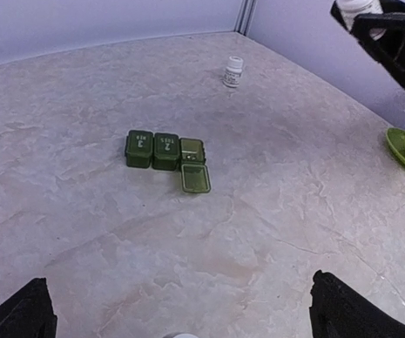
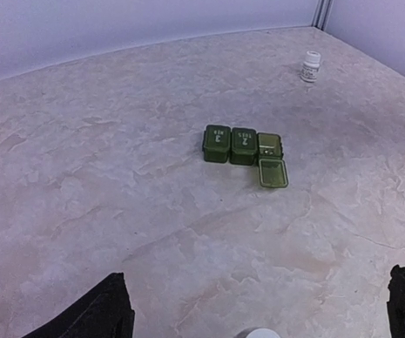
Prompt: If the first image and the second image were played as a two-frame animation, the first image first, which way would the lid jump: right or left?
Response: Right

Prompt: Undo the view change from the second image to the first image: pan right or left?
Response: Left

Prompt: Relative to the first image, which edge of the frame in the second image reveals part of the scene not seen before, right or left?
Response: Left

